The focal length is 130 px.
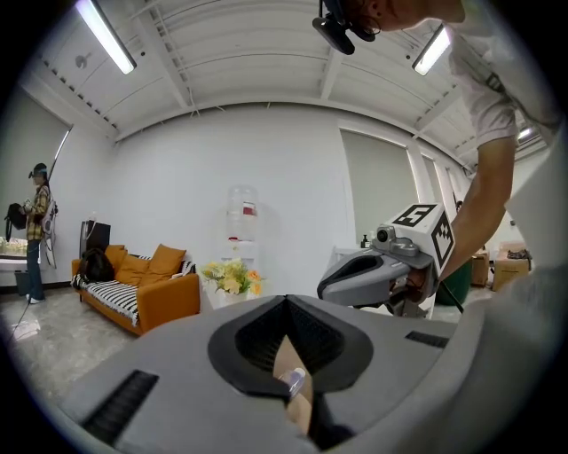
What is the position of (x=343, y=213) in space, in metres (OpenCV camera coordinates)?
(0.643, -0.140, 1.411)

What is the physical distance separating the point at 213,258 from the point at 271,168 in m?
1.160

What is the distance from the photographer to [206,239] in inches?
51.28

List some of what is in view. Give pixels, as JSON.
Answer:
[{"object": "standing person", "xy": [35, 233]}, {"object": "orange sofa", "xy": [146, 288]}]

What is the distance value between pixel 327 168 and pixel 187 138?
6.532 feet

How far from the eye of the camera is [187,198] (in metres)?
1.356

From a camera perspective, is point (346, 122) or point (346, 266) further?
point (346, 122)

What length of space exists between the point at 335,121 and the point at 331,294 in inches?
89.59

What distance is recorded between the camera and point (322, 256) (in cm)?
133.7

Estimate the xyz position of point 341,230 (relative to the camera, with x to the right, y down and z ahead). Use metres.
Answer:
(0.608, 0.055, 1.383)

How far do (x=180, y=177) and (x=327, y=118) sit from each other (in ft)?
7.127

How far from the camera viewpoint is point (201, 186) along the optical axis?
4.533 ft

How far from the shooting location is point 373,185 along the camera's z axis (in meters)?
1.597

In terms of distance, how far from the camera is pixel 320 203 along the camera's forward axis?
1.411 metres

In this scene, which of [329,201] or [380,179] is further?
[380,179]

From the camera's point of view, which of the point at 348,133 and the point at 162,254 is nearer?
the point at 162,254

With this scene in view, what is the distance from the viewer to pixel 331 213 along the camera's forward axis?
1404 millimetres

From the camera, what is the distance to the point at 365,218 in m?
1.513
